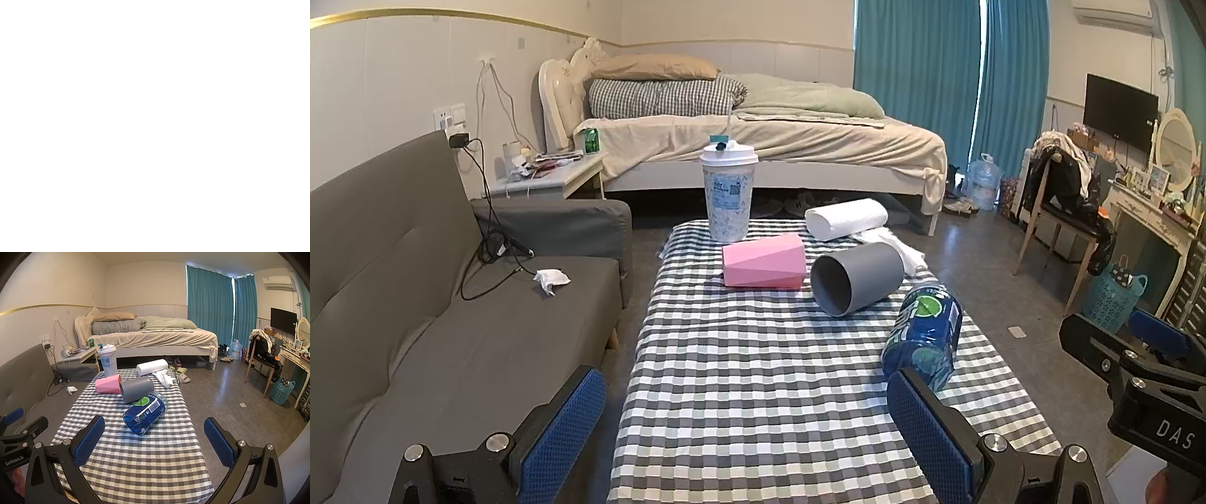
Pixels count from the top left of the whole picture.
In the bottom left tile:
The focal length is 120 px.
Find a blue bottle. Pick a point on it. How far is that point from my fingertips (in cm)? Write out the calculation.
Where the fingertips would meet: at (156, 415), depth: about 12.9 cm
Blue bottle: at (145, 412), depth: about 26.1 cm
Ahead = object depth - fingertip depth = 26.1 - 12.9 = 13.2 cm
Right of the fingertips: about -2.3 cm
Down from the fingertips: about 3.1 cm
Straight-line distance = sqrt(ahead^2 + right^2 + down^2) = sqrt(13.2^2 + (-2.3)^2 + 3.1^2) = 13.8 cm
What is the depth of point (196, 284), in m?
2.30
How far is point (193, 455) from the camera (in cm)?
21.3
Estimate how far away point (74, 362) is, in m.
1.09
